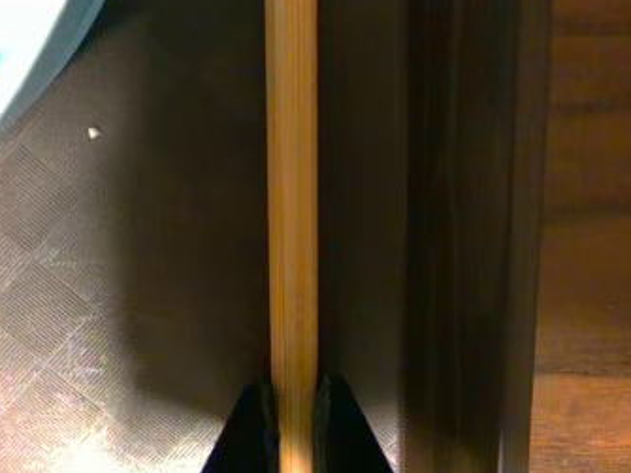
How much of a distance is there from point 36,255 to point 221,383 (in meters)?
0.036

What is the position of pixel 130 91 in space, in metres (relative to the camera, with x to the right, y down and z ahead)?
(-0.027, -0.021, 0.088)

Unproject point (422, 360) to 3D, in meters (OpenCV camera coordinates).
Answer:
(0.017, 0.020, 0.101)

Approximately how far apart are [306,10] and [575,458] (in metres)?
0.086

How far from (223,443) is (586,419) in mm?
66

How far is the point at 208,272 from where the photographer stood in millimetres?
96

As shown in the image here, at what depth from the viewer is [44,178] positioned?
3.56 inches

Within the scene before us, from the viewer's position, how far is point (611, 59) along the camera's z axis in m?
0.092

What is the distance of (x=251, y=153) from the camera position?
9.2 cm

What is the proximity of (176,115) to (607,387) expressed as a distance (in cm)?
8.3

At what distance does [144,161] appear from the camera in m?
0.091

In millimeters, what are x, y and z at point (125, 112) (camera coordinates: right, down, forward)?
(-28, -19, 89)

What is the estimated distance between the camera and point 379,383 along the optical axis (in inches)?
3.99

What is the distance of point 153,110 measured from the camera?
89 millimetres

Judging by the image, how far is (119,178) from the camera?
0.299 feet

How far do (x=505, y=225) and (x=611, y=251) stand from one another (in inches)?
0.70

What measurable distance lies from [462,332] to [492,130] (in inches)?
1.27

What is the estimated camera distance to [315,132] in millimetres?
89
